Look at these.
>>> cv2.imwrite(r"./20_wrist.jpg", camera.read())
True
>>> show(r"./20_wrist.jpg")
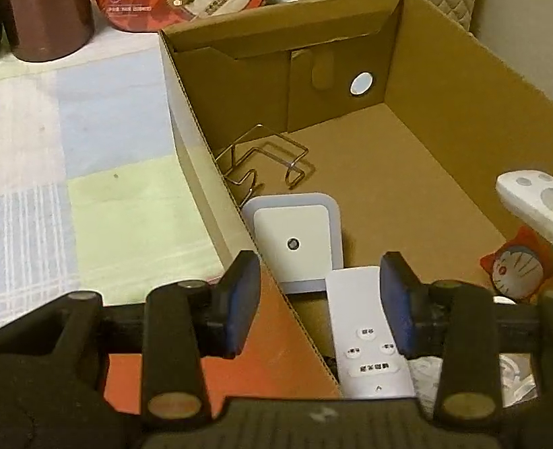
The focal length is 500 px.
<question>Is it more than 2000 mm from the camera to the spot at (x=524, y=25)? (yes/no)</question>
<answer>no</answer>
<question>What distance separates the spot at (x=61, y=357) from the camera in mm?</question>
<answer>77</answer>
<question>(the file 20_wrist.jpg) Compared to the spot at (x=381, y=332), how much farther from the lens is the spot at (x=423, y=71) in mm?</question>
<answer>116</answer>
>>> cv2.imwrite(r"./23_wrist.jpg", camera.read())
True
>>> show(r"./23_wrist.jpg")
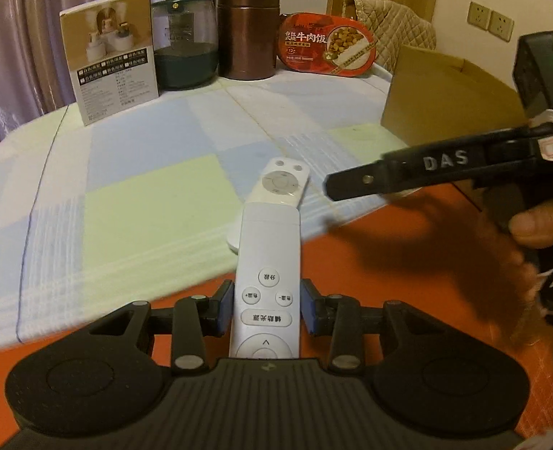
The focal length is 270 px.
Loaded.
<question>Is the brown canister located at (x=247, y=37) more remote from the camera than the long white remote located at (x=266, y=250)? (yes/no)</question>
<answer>yes</answer>
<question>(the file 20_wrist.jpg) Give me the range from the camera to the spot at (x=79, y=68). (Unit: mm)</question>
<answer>502</answer>
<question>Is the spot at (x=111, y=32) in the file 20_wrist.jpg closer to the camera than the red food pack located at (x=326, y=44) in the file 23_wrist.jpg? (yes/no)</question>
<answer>no</answer>
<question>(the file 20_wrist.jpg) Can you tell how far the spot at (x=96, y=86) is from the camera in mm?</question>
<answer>485</answer>
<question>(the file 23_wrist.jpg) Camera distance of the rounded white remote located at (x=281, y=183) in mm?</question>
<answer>240</answer>
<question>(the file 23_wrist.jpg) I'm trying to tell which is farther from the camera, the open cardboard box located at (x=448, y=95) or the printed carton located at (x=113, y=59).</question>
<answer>printed carton</answer>
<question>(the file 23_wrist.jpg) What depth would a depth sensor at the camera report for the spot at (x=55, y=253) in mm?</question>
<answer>176</answer>
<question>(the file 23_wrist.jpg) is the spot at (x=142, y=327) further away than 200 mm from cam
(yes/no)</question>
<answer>no</answer>
